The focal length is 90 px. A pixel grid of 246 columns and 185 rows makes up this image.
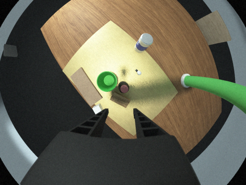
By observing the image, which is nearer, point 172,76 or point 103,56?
point 103,56

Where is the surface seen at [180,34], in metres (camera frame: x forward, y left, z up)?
(0.397, -0.391, 0.391)

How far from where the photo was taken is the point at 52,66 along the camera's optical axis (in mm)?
1069

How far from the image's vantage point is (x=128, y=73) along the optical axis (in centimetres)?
42.9

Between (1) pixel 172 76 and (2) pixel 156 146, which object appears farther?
(1) pixel 172 76

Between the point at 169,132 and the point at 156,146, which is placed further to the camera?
the point at 169,132

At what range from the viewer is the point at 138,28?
0.384 m

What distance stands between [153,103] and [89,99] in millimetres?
350

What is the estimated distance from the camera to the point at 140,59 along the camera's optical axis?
0.419 metres

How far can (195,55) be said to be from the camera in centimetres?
43.0

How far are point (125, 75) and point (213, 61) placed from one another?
33.45 inches

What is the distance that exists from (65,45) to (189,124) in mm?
1045

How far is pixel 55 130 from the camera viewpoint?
129.2 centimetres

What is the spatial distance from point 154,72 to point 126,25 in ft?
1.006

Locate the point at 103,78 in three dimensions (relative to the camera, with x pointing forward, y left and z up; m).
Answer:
(0.412, 0.096, 0.066)

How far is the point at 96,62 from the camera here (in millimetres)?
408

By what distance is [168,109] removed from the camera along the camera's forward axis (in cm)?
48.6
